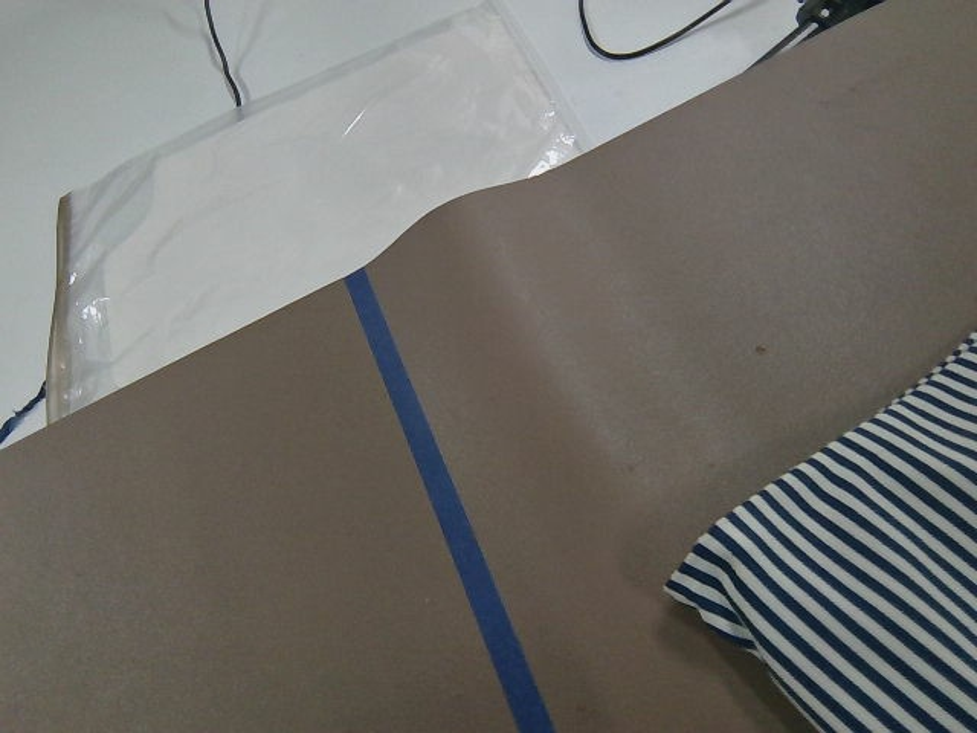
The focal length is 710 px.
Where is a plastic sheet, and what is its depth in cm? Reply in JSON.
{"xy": [219, 228], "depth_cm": 48.9}
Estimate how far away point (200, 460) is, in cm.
28.3
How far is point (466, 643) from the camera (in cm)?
22.6
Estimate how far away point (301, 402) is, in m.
0.284
